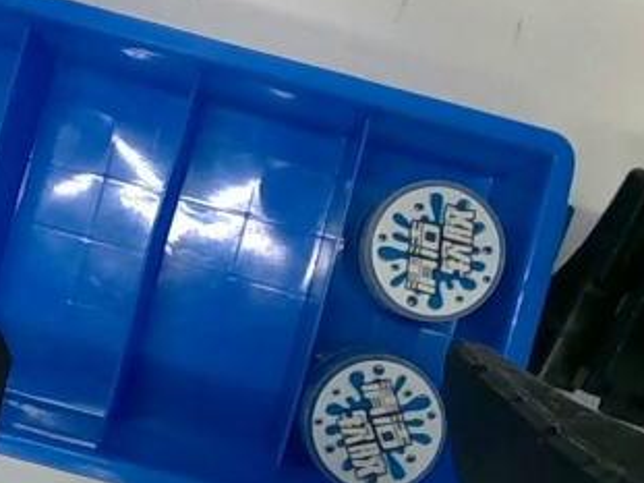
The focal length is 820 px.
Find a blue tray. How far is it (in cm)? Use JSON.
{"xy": [131, 193], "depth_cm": 43.2}
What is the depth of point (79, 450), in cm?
35.4
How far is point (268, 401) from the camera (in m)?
0.432
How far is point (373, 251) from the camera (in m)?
0.365
